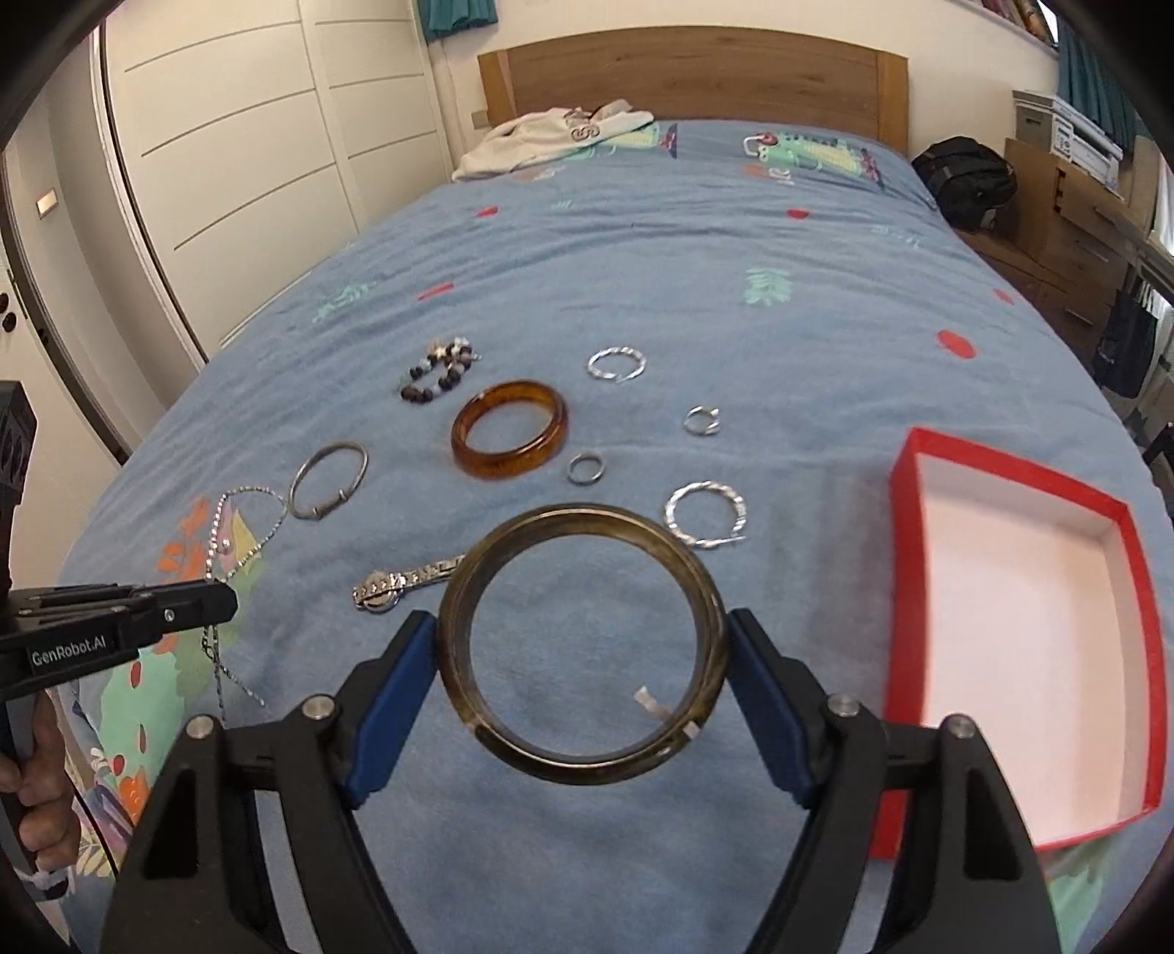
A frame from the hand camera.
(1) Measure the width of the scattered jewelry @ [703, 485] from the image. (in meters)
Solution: 0.041 meters
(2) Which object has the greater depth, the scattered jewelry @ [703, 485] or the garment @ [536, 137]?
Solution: the garment
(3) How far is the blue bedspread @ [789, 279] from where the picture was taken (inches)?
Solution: 15.4 inches
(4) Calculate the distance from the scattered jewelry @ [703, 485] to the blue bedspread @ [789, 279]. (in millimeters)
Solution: 311 millimeters
